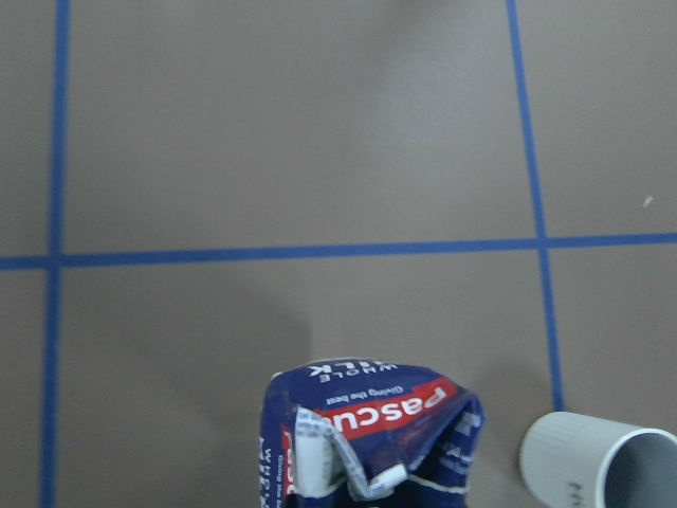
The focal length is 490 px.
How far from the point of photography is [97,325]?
1.152 ft

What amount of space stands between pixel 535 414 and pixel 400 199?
0.675 ft

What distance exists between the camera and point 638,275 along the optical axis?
428 millimetres

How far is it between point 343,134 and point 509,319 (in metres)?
0.203

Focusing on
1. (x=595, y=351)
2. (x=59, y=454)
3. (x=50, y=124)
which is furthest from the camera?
(x=595, y=351)

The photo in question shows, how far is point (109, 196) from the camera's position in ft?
1.189

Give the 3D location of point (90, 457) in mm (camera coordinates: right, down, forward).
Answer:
(-172, 139, 340)

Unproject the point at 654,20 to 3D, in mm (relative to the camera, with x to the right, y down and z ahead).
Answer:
(298, -224, 462)

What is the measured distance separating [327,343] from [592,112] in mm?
312

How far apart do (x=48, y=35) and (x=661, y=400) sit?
57.5 centimetres

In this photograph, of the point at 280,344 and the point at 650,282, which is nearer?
the point at 280,344

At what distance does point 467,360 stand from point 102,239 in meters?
0.293

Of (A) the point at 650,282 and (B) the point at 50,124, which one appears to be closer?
(B) the point at 50,124

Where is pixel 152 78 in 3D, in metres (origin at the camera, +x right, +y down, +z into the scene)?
(-0.143, -0.137, 0.377)

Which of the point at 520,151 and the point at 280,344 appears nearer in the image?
the point at 280,344

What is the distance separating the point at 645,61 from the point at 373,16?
0.852 feet

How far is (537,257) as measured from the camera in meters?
0.414

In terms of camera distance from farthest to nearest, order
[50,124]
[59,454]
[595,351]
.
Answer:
[595,351] > [50,124] > [59,454]

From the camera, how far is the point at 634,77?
45.1 centimetres

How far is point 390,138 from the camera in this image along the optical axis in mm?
405

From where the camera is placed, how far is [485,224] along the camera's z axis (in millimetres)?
410

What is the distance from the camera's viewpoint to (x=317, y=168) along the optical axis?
392mm

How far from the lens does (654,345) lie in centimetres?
42.3
